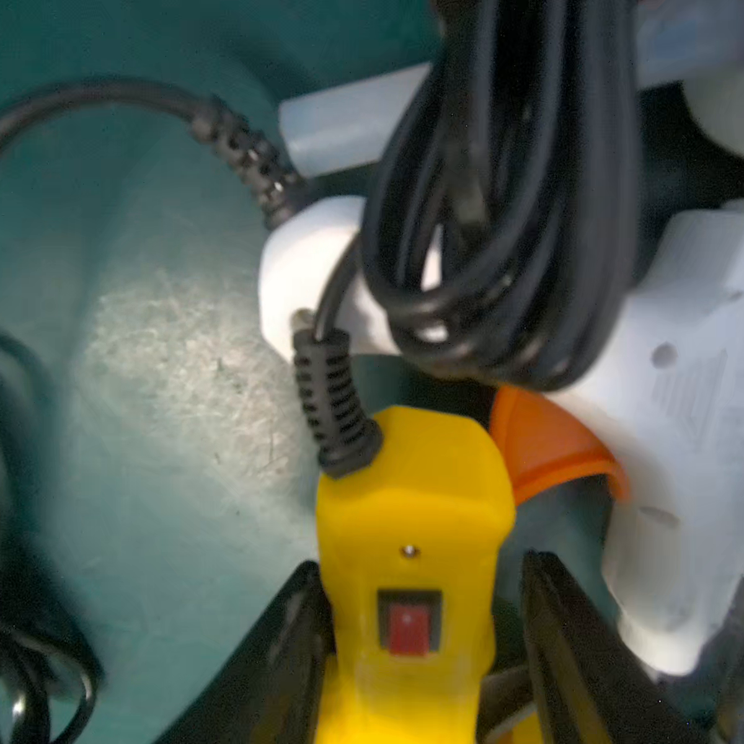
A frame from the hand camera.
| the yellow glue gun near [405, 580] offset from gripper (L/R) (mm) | left: 7 |
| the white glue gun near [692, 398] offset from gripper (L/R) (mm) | right: 47 |
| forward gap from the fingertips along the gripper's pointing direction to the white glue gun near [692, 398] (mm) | 5 |
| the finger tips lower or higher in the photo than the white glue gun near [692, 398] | lower |
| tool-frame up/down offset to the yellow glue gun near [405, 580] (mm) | up: 25 |
